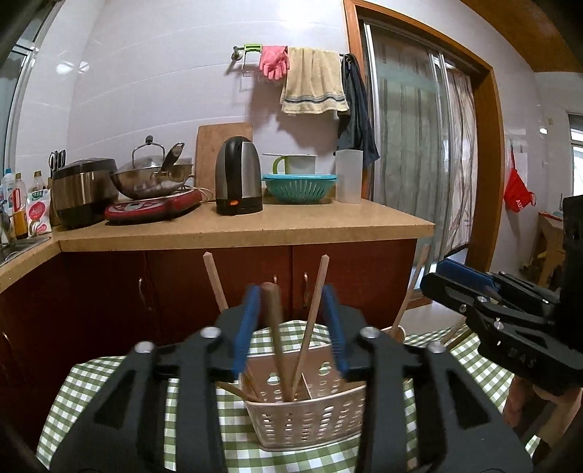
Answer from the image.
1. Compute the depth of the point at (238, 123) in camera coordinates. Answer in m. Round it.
Somewhere near 0.90 metres.
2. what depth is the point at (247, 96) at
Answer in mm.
Roughly 888 millimetres from the viewpoint.
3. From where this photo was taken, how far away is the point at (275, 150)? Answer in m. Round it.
0.98 metres from the camera.
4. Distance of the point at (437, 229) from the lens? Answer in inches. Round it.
Its depth is about 56 inches.
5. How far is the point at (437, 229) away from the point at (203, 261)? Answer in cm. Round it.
Around 159 centimetres, point to point.
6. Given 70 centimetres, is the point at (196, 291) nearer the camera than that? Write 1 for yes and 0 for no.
1
